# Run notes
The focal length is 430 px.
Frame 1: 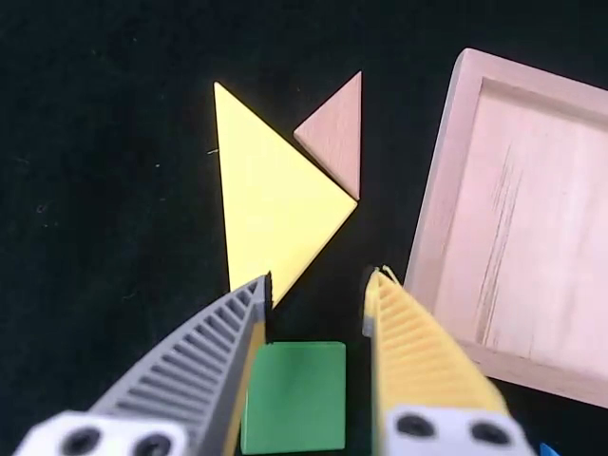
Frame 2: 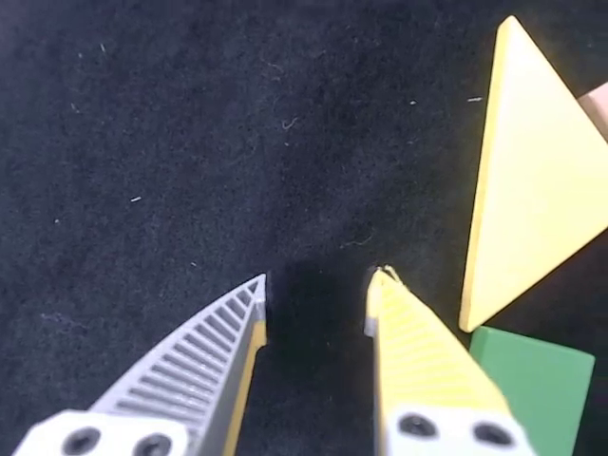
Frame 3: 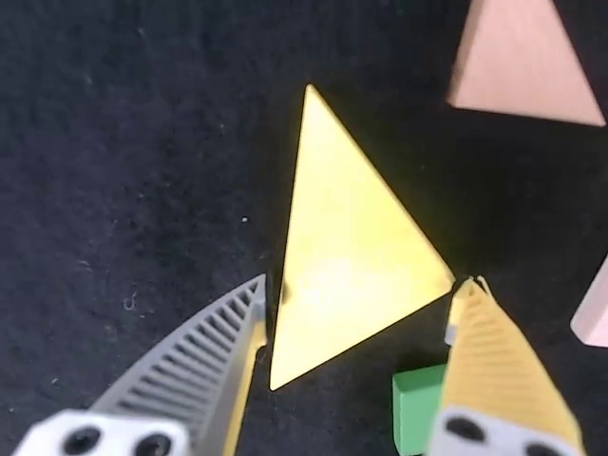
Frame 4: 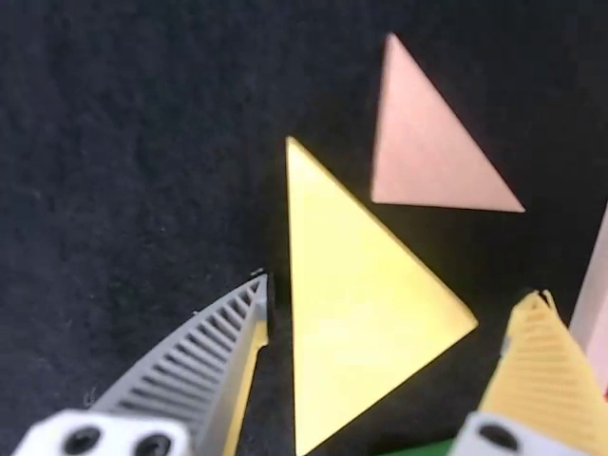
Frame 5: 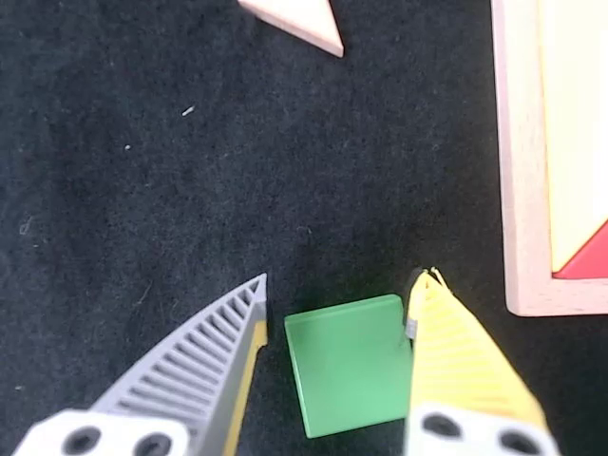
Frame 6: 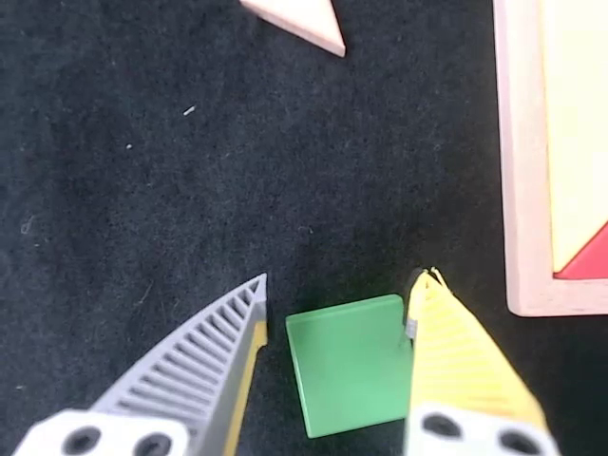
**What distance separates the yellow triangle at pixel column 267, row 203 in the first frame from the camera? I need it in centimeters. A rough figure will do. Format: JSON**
{"estimate_cm": 16}

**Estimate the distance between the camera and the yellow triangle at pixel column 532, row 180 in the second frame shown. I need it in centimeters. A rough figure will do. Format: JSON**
{"estimate_cm": 13}

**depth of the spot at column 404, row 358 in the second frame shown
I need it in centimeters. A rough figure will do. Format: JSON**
{"estimate_cm": 9}

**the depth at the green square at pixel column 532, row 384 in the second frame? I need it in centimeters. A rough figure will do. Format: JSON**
{"estimate_cm": 12}

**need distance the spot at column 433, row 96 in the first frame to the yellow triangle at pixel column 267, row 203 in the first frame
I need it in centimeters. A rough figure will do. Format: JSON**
{"estimate_cm": 8}

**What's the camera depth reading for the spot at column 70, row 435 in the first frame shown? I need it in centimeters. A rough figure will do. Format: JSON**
{"estimate_cm": 7}

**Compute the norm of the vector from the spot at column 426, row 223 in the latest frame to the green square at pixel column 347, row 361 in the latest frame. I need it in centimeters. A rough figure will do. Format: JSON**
{"estimate_cm": 5}

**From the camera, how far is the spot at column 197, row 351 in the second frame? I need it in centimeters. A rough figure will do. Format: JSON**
{"estimate_cm": 10}

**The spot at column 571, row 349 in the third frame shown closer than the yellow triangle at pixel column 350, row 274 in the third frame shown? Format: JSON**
{"estimate": false}

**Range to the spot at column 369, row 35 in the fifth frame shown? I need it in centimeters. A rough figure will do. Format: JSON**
{"estimate_cm": 13}

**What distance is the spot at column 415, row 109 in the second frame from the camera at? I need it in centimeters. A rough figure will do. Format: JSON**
{"estimate_cm": 14}

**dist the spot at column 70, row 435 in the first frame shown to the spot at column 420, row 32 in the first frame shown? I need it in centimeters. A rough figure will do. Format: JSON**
{"estimate_cm": 17}

